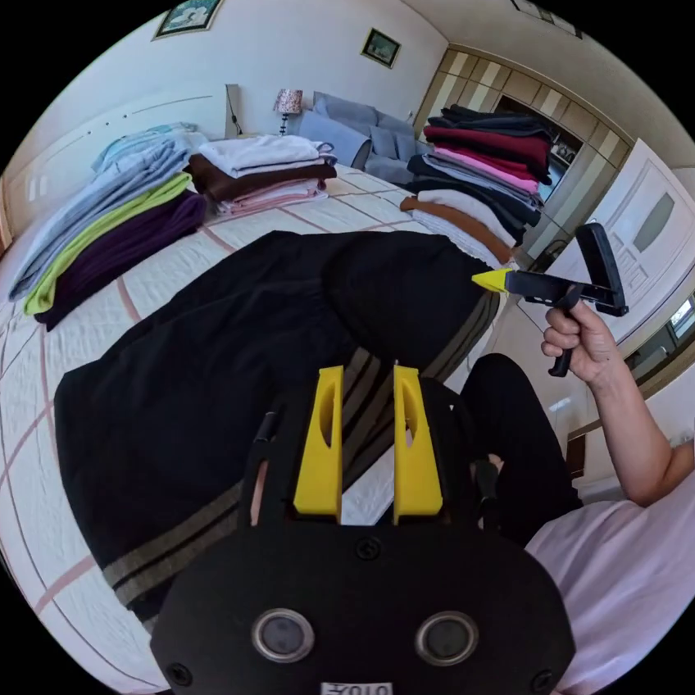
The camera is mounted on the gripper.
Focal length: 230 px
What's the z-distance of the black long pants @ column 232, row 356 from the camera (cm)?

Estimated at 28.3 cm.

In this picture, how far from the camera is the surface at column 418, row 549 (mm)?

I'd say 40 mm.

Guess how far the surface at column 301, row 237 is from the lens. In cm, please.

The depth is 46.4 cm.

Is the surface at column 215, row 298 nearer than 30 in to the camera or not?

Yep.

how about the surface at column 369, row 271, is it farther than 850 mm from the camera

Nope.

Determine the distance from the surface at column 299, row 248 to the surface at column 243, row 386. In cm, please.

roughly 30.3 cm

